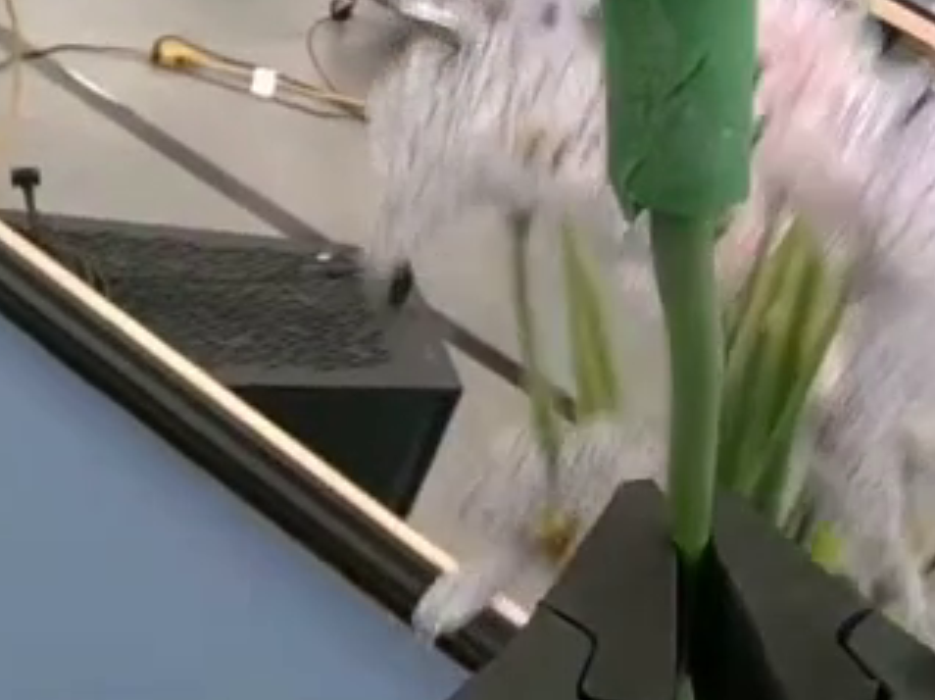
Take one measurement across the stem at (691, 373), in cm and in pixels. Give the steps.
Real size ≈ 3.1 cm
Opposite edges: (681, 220), (703, 551)
Size in pixels = sqrt((703 - 681)^2 + (551 - 220)^2) = 332 px
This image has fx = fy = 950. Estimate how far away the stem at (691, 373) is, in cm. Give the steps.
Depth = focal length * real size / size in pixels = 950 * 3.1 / 332 = 8.9 cm
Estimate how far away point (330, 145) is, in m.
2.407
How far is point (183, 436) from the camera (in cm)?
42.8
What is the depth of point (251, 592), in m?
0.384
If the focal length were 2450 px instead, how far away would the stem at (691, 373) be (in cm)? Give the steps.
Depth = focal length * real size / size in pixels = 2450 * 3.1 / 332 = 22.9 cm
